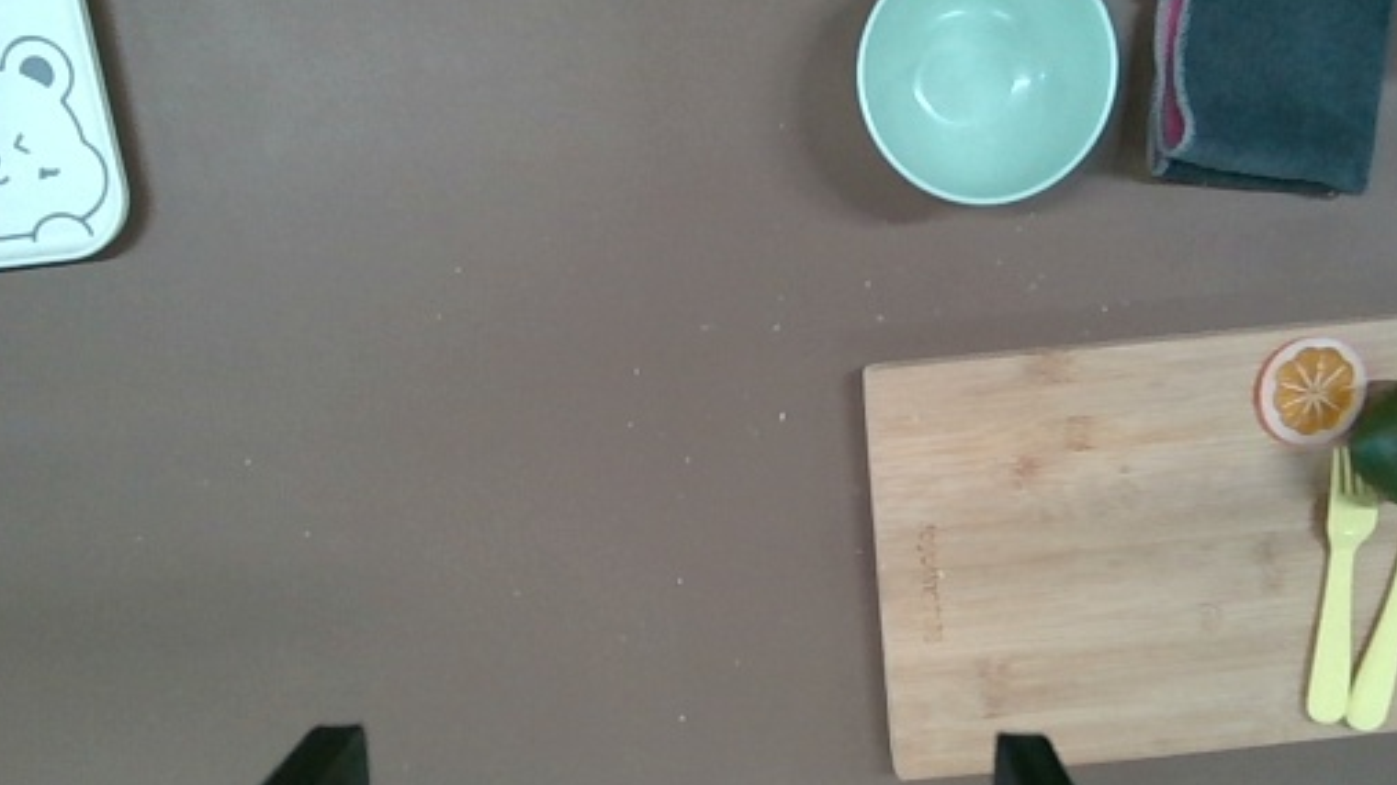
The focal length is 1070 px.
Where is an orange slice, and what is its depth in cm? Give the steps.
Location: (1315, 378)
Edge pixels: (1257, 391), (1365, 391)
Span in pixels = 1365 - 1257 = 108 px
Actual span ≈ 5.7 cm
Distance = focal length * actual span / span in pixels = 1070 * 5.7 / 108 = 56.5 cm
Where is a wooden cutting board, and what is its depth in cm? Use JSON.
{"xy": [1100, 543], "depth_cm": 57.2}
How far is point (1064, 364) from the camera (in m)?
0.555
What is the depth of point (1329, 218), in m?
0.553
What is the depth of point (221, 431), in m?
0.570
